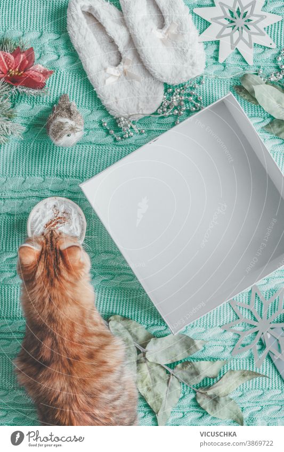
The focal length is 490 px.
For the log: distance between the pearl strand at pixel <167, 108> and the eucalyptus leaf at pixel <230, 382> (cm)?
52 cm
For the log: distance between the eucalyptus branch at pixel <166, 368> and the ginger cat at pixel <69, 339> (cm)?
19 cm
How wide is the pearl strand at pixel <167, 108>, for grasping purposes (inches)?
2 in
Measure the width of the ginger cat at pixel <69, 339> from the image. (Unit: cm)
16 cm
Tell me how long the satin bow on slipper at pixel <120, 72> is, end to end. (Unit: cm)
6 cm
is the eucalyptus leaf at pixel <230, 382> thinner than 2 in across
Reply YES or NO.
YES
